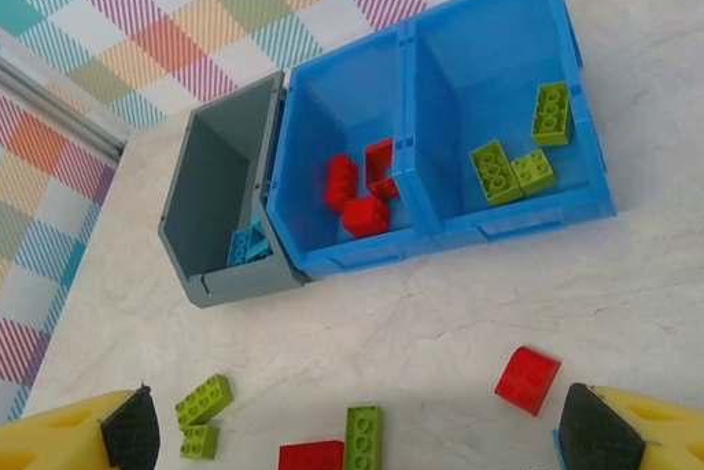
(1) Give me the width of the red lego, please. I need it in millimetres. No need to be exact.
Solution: 36
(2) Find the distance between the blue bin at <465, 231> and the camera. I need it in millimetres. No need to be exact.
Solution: 476
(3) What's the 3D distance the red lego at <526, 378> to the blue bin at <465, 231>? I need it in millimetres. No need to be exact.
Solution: 131
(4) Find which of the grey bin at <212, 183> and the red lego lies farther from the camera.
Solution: grey bin
